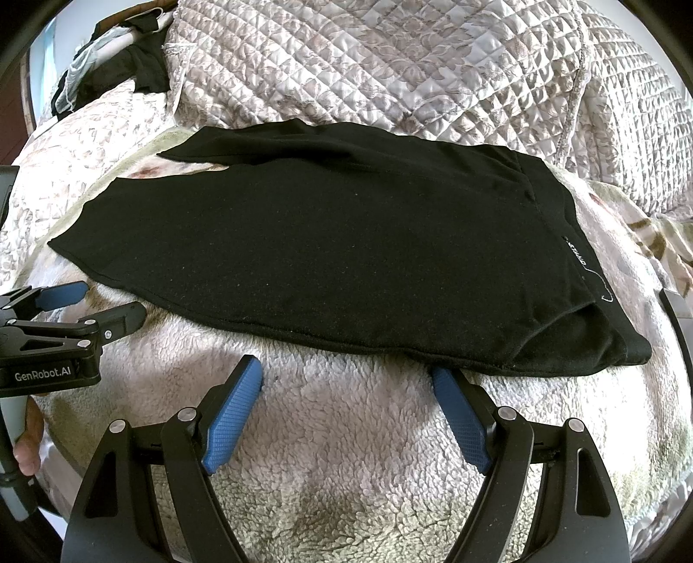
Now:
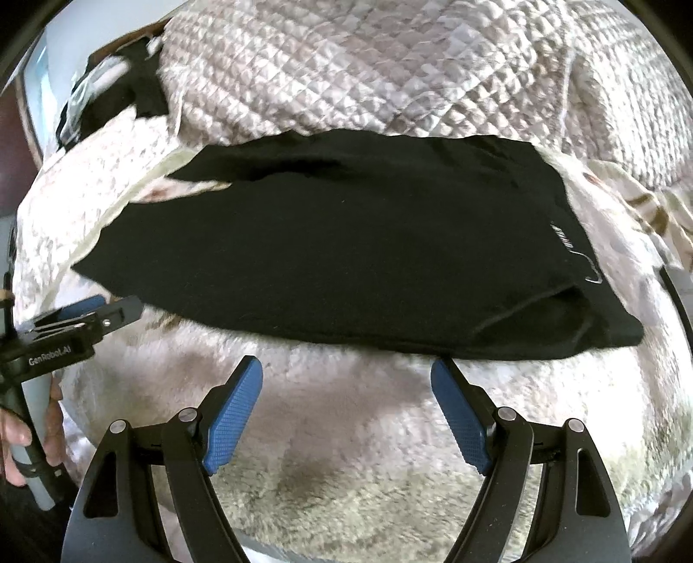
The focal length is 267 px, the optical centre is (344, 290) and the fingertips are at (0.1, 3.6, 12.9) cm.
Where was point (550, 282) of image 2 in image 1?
[572, 298]
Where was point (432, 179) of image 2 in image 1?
[444, 181]
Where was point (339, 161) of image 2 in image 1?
[349, 152]
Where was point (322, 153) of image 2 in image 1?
[331, 143]
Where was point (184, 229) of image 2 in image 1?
[175, 209]
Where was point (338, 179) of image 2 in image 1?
[344, 172]
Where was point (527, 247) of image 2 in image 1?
[547, 260]
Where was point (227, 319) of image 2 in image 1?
[223, 317]
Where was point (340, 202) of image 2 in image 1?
[344, 196]
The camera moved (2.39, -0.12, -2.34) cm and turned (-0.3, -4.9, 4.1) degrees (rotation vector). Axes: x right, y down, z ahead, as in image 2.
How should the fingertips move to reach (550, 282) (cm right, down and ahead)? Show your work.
In image 1: (572, 298)
Lens distortion: too large to triangulate
Depth by eye ≈ 13.6 cm
Right of the camera ≈ 13.4 cm
Down from the camera ≈ -0.5 cm
Offset = (right, down, depth) − fingertips = (13.4, -0.5, 13.6) − (0.1, 3.6, 12.9) = (13.3, -4.1, 0.7) cm
Between the fingers? no
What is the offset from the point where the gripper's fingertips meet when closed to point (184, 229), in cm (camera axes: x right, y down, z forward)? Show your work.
In image 1: (175, 209)
Lens distortion: too large to triangulate
Depth by eye ≈ 23.5 cm
Right of the camera ≈ -16.6 cm
Down from the camera ≈ -6.3 cm
Offset = (right, down, depth) − fingertips = (-16.6, -6.3, 23.5) − (0.1, 3.6, 12.9) = (-16.7, -9.9, 10.6) cm
Between the fingers? no
